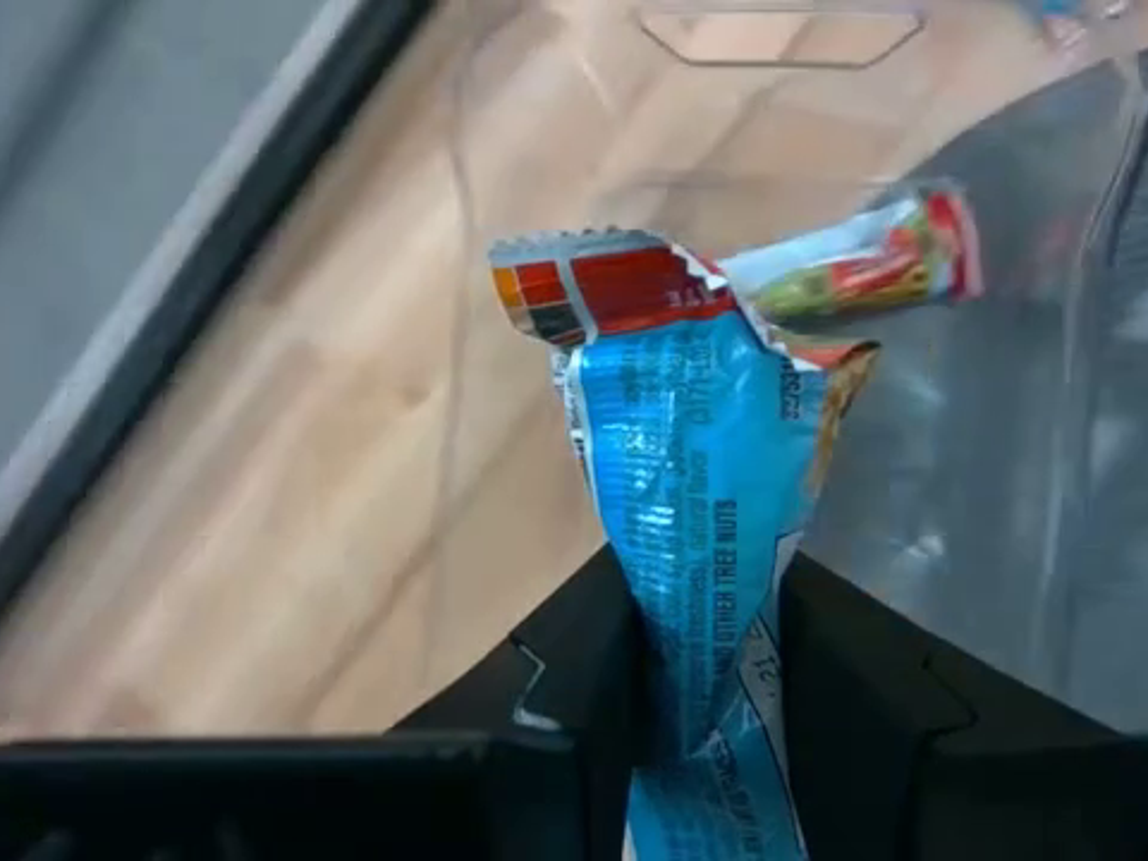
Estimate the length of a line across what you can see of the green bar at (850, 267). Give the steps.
True size ~ 3.3 cm
Opposite edges: (842, 220), (859, 314)
Size in pixels = sqrt((859 - 842)**2 + (314 - 220)**2) = 96 px
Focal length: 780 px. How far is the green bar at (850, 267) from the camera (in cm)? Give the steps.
Depth = focal length * true size / size in pixels = 780 * 3.3 / 96 = 26.8 cm
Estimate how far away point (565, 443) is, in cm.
30.8
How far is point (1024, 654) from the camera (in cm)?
27.5
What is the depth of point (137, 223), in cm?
133.0
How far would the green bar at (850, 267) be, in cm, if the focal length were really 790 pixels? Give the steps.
Depth = focal length * true size / size in pixels = 790 * 3.3 / 96 = 27.2 cm
